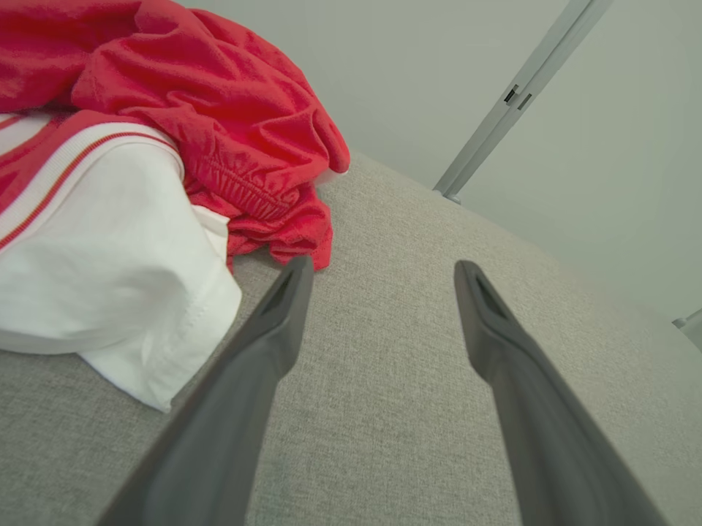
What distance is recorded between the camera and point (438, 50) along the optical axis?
1.881 feet

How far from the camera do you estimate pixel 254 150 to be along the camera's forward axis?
0.18 metres

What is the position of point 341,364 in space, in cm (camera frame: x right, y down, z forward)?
(-0.5, 5.7, 20.0)

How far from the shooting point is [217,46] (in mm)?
185

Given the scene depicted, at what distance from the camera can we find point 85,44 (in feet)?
0.57

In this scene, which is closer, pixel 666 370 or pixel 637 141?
pixel 666 370

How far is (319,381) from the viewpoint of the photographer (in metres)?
0.19

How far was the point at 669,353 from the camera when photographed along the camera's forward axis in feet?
1.46

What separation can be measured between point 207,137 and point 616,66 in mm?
742

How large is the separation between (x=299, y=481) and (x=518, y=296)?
0.855 feet

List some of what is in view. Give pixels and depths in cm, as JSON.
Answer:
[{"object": "garment", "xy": [86, 146], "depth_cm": 14.7}]

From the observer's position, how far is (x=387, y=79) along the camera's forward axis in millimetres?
609

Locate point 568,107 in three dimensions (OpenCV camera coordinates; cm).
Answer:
(41.3, -29.7, 63.6)

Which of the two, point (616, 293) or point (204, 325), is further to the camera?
point (616, 293)

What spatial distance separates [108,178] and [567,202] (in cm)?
86.8

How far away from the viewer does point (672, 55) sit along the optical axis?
0.56 meters

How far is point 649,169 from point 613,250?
22.9 cm

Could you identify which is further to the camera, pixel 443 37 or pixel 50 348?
pixel 443 37
